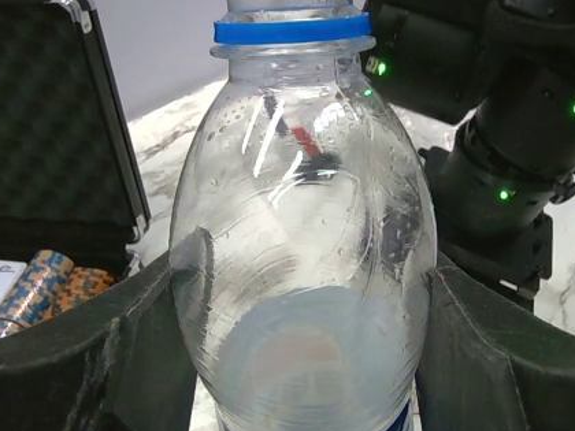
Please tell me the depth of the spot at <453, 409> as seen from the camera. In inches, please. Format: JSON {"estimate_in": 3.6}
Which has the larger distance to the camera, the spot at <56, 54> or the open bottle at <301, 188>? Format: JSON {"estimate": "spot at <56, 54>"}
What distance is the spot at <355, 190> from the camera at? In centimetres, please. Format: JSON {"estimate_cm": 9.8}
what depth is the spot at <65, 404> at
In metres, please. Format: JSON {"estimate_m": 0.068}
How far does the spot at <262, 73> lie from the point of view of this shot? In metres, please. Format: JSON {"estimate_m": 0.095}
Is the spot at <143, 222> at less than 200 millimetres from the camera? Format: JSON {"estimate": false}
